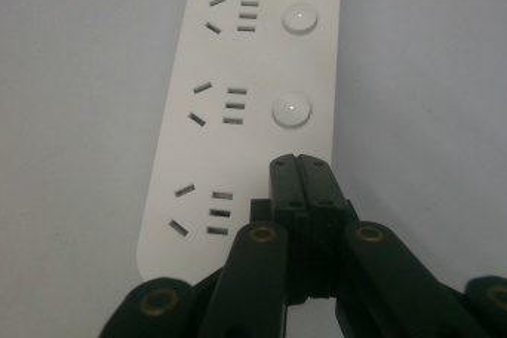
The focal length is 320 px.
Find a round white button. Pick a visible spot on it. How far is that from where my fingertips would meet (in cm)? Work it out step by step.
Where the fingertips would meet: at (287, 184), depth ~ 11.2 cm
Round white button: at (300, 15), depth ~ 12.9 cm
Forward = object depth - fingertip depth = 12.9 - 11.2 = 1.7 cm
Right of the fingertips ~ 0.7 cm
Down from the fingertips ~ -6.7 cm
Distance = sqrt(forward**2 + right**2 + down**2) = sqrt(1.7**2 + 0.7**2 + (-6.7)**2) = 6.9 cm
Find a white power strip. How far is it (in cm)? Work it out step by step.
Location: (249, 108)
Edge pixels: (164, 115), (330, 148)
Size in the image = sqrt((330 - 164)**2 + (148 - 115)**2) = 169 px
Real size ~ 6.4 cm
Depth = focal length * real size / size in the image = 320 * 6.4 / 169 = 12.1 cm
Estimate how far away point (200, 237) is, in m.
0.106
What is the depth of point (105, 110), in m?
0.161
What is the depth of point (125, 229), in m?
0.145
